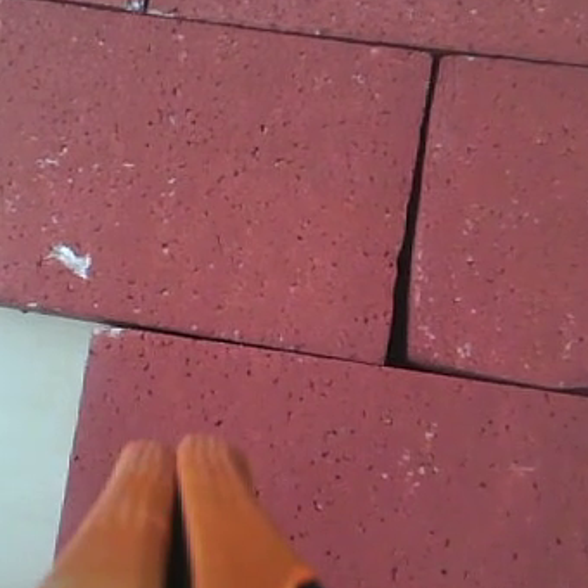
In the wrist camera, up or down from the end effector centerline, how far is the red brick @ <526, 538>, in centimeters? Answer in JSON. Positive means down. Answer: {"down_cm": 11.4}
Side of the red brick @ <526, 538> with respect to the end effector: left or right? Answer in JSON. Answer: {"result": "right"}
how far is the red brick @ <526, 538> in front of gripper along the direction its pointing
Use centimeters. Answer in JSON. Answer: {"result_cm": 14.1}
